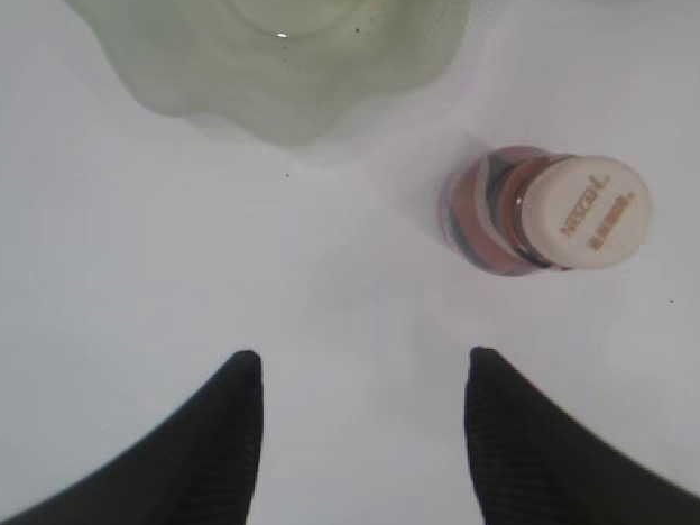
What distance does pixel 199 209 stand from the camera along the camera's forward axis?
12.60 inches

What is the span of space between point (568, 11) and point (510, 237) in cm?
18.6

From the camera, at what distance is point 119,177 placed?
32.1 centimetres

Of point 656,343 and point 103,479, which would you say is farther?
point 656,343

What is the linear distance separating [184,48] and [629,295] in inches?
11.21

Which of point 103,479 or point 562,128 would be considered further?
point 562,128

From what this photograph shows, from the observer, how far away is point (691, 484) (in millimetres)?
315

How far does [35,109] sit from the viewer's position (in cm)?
32.1

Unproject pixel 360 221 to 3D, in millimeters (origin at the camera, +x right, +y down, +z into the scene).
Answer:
(6, -23, 315)

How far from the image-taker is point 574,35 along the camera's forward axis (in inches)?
11.69

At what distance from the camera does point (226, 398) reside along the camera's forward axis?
0.314 feet

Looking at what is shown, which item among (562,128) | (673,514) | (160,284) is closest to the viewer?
(673,514)

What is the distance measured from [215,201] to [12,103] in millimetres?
131

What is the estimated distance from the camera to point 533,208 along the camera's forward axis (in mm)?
155

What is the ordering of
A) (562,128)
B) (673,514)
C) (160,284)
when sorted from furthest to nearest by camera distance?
1. (160,284)
2. (562,128)
3. (673,514)

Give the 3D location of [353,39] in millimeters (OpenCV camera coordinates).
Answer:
(2, -123, 303)

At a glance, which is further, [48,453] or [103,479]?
[48,453]

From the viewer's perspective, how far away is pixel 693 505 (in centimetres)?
6.6

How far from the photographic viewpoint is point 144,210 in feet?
1.057

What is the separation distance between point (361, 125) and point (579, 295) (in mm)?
155

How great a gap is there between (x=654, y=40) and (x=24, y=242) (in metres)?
0.373

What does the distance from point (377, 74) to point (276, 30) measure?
0.200ft

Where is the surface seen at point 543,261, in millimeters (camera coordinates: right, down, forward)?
(58, 0, 166)
